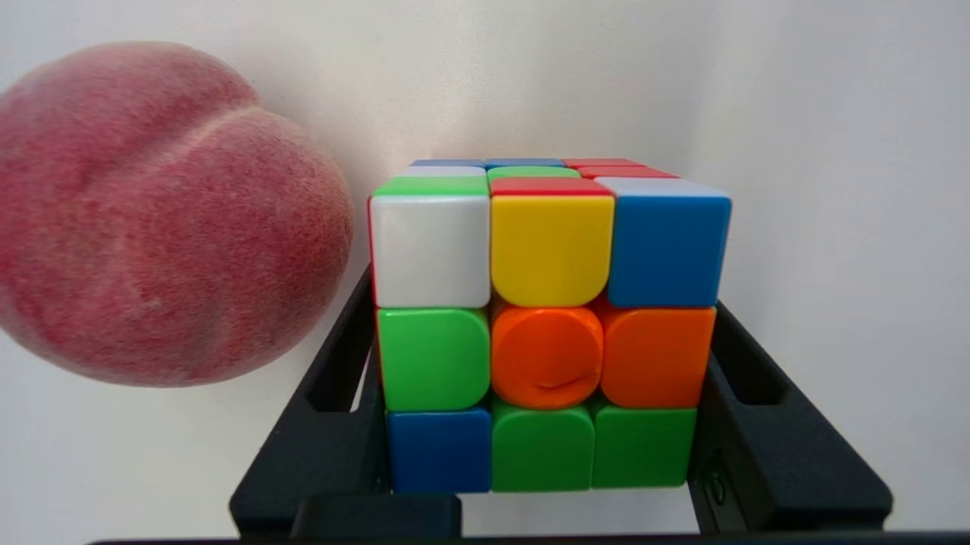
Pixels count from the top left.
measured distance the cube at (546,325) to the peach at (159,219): 6.7 cm
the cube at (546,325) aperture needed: 2.0 cm
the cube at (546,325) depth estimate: 8.4 cm
